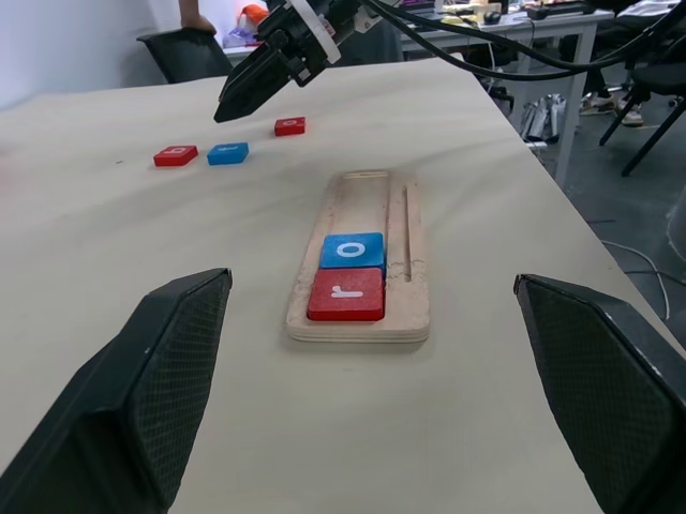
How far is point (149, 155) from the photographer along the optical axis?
0.396 metres

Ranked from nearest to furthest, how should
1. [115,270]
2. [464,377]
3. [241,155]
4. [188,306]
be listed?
1. [188,306]
2. [464,377]
3. [115,270]
4. [241,155]

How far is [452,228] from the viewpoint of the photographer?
0.746 ft

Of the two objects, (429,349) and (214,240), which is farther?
(214,240)

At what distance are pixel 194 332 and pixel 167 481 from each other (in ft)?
0.080

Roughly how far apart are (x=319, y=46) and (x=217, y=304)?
10.56 inches

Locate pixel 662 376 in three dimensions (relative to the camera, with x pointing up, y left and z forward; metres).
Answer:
(-0.017, -0.045, 0.059)

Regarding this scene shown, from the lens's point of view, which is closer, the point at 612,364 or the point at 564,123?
the point at 612,364

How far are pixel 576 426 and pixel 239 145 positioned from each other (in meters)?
0.336

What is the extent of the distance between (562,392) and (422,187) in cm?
20.3

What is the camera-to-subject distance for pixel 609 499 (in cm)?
6.7

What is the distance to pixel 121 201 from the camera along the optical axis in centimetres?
31.3

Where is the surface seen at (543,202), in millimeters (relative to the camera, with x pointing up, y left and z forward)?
(32, -116, 243)

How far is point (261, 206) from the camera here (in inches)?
10.89

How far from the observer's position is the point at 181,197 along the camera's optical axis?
30.5 cm

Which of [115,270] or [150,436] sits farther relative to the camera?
[115,270]

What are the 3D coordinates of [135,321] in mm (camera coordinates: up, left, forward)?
(-10, 34, 69)

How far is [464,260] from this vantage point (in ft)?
0.664

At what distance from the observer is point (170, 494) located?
69 mm

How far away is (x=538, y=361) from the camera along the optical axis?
0.093 metres

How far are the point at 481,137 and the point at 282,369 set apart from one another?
26.4 centimetres

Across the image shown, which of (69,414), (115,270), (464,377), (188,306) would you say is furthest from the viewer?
(115,270)

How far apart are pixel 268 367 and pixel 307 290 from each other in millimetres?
40
